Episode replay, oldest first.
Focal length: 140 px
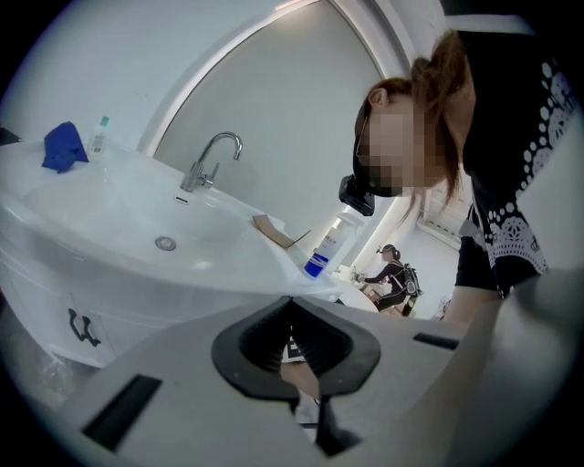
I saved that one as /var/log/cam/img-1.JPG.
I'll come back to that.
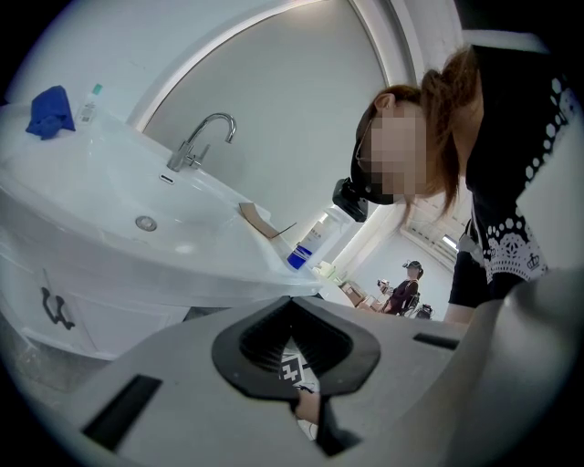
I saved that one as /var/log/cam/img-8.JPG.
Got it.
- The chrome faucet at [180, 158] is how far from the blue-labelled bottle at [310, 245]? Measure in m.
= 0.536
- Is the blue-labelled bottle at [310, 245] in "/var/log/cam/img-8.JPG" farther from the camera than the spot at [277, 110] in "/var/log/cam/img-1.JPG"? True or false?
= false
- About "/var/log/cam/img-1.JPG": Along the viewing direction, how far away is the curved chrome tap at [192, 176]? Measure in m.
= 0.419
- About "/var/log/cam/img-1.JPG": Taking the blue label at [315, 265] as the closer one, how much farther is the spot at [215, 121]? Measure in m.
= 0.082
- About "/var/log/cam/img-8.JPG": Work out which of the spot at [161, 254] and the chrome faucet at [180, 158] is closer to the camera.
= spot at [161, 254]
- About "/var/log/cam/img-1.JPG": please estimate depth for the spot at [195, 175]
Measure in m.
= 0.424
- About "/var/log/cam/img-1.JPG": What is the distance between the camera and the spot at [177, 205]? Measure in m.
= 0.382
